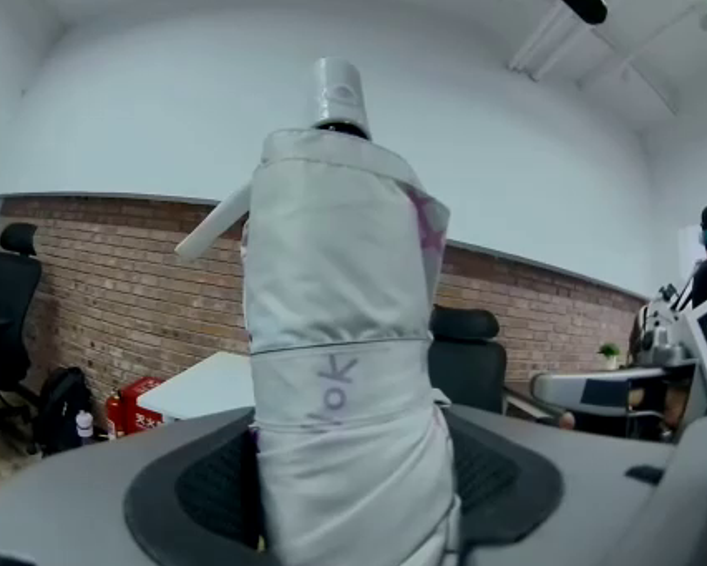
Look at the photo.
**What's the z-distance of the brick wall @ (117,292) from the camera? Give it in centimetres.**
103.1 centimetres

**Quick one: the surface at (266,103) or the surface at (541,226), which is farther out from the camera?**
the surface at (541,226)

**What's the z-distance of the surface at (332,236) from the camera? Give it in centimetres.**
6.4 centimetres

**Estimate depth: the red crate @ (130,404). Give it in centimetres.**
84.6 centimetres

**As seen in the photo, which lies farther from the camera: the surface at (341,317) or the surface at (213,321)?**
the surface at (213,321)

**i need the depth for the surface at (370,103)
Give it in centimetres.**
111.2 centimetres

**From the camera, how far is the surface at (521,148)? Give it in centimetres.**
123.2 centimetres

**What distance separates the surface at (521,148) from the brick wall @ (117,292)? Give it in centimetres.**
242.1 centimetres

